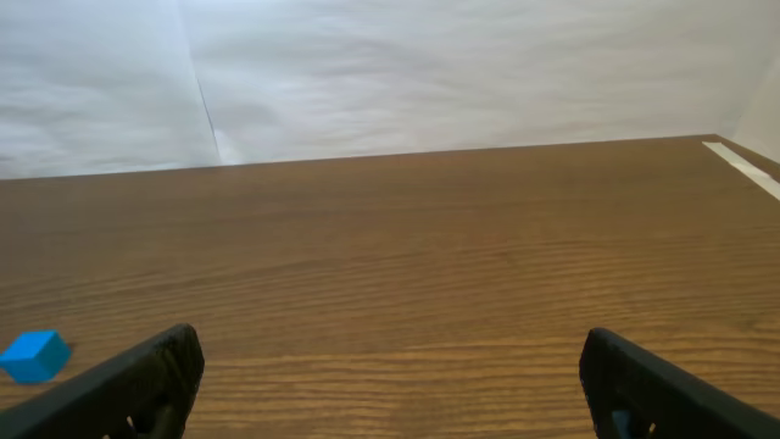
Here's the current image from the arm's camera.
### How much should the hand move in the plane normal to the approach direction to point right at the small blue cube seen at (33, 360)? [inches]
10.3 inches to the left and 6.0 inches down.

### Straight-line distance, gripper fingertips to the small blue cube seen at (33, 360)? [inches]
13.0 inches.

